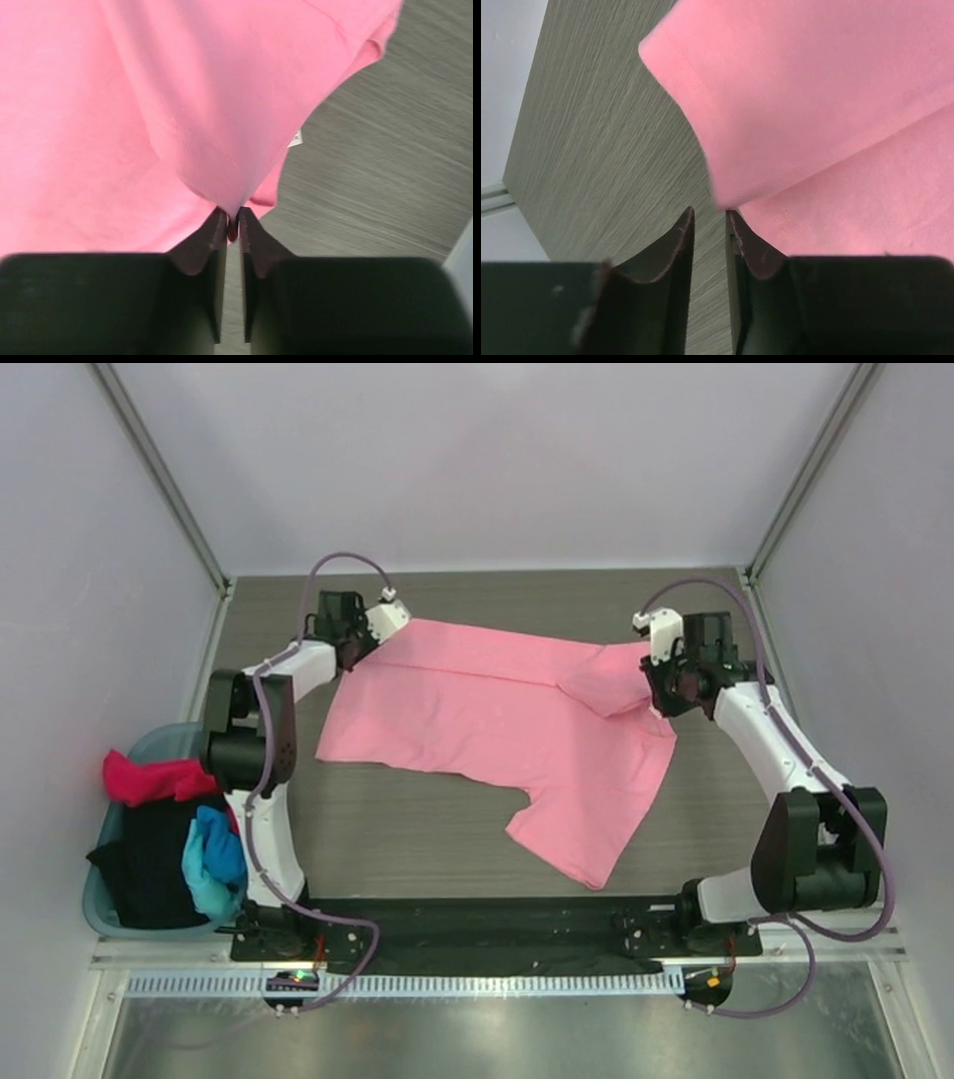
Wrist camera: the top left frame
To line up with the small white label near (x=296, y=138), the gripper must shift right.
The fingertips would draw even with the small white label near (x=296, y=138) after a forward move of 4.2 inches.
